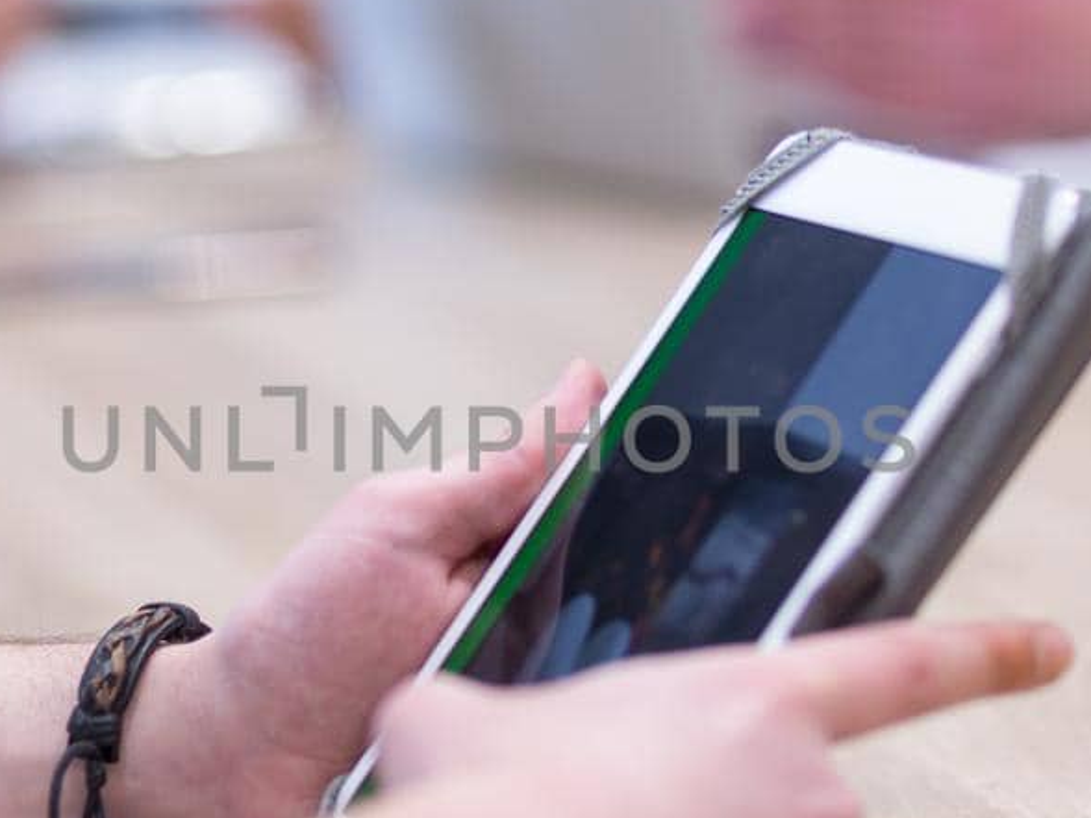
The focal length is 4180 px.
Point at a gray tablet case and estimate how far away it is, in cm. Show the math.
Location: (999, 391)
Endpoints: (856, 622), (1082, 197)
Span in pixels = √((1082 − 856)² + (622 − 197)²) = 481 px
Actual span ≈ 9.8 cm
Depth = focal length × actual span / span in pixels = 4180 × 9.8 / 481 = 85.2 cm
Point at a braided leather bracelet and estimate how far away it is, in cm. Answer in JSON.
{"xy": [106, 731], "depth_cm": 93.9}
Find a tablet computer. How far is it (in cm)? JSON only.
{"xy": [808, 415], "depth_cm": 87.6}
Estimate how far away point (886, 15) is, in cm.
166.5
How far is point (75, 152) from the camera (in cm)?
176.0
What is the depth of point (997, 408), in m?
0.84
